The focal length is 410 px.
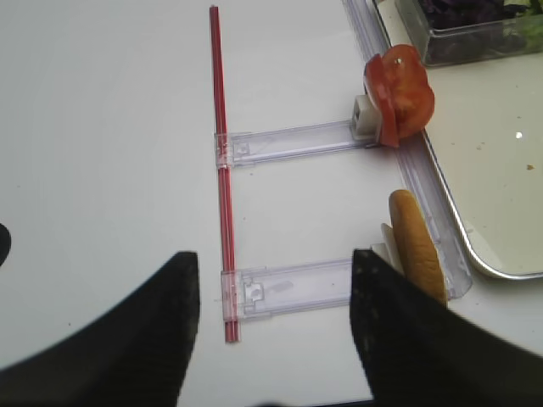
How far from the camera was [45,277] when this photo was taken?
352mm

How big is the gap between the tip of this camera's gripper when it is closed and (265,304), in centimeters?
21.4

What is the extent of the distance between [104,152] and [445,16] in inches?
14.31

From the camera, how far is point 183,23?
50.6 centimetres

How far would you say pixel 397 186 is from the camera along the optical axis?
369 millimetres

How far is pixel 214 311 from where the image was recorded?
12.80 inches

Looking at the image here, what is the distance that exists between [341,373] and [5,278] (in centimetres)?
28.6

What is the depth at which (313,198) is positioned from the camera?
369 mm

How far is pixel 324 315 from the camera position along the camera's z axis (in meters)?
0.317

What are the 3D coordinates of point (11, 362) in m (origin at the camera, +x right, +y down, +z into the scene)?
(-0.199, 0.136, 0.319)

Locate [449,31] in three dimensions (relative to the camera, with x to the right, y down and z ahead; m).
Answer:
(0.165, -0.143, 0.393)

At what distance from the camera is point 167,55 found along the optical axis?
0.480 m

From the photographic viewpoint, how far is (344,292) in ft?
1.064

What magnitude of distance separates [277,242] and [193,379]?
0.396 feet

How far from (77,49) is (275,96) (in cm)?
25.2

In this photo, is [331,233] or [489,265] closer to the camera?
[489,265]

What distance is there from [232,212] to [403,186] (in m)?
0.153

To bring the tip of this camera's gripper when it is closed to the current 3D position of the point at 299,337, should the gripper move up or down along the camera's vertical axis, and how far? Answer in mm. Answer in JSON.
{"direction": "down", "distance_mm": 86}

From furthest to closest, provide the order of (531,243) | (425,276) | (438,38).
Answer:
(438,38) → (531,243) → (425,276)

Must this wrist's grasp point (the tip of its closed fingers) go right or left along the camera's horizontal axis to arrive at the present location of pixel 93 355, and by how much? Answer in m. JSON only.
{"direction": "left", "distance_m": 0.030}

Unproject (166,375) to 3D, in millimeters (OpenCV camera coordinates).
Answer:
(-23, 41, 89)

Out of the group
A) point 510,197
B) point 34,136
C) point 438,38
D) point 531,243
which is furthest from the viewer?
point 34,136

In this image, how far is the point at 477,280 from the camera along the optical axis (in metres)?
0.320

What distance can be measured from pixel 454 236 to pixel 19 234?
374mm

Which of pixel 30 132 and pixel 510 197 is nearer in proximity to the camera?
pixel 510 197

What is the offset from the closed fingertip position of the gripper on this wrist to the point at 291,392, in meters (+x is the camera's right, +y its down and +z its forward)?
(0.012, 0.118, 0.172)

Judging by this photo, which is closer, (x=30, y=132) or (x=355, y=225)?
(x=355, y=225)
